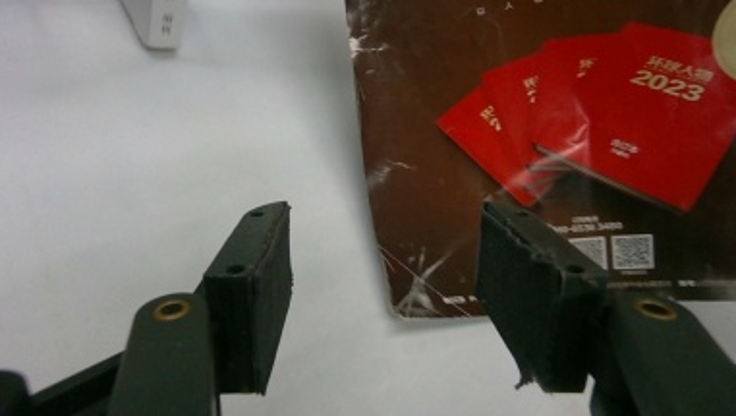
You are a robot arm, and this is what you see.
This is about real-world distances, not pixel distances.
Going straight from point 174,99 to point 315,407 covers 0.156 meters.
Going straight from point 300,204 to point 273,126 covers 0.050 meters.
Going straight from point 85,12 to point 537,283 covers 0.254 meters.
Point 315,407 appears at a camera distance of 0.146 meters.
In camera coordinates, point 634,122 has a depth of 0.188 meters.
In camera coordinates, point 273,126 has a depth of 0.216 meters.
